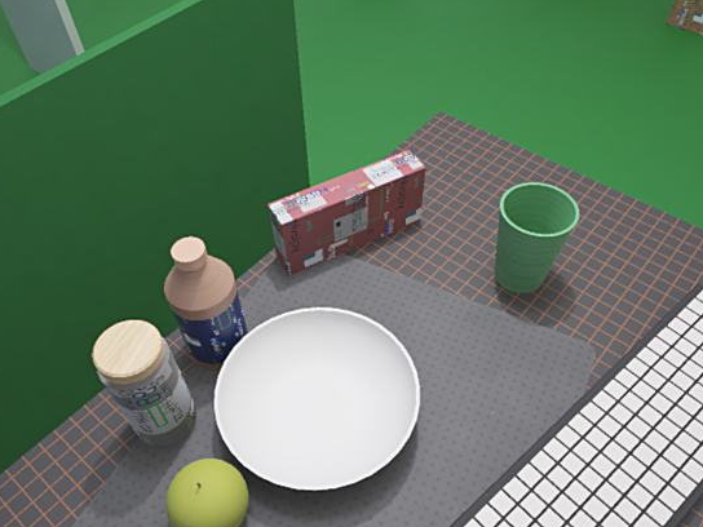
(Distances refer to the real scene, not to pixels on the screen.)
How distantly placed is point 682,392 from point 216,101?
76.9cm

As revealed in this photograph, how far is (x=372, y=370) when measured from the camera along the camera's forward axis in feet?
2.07

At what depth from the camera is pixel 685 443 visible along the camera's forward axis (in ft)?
1.87

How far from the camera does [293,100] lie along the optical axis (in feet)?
3.76

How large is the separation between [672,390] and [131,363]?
0.51 metres

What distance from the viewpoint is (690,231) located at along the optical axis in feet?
2.53

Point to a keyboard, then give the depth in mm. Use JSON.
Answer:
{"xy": [618, 475], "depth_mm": 551}

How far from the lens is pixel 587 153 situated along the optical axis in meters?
2.15

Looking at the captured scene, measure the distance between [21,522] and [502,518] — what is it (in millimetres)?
436

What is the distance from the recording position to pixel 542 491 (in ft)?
1.78

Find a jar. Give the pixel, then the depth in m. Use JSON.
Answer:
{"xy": [145, 382], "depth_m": 0.504}

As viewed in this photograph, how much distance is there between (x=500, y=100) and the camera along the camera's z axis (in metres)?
2.35

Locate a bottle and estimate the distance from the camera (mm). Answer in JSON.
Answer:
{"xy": [204, 304], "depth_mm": 565}

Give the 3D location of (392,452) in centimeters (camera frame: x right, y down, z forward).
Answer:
(3.6, 16.9, 54.0)

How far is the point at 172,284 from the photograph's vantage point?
56.7cm

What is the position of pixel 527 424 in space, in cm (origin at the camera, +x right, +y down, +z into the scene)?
(17.4, 15.9, 60.4)
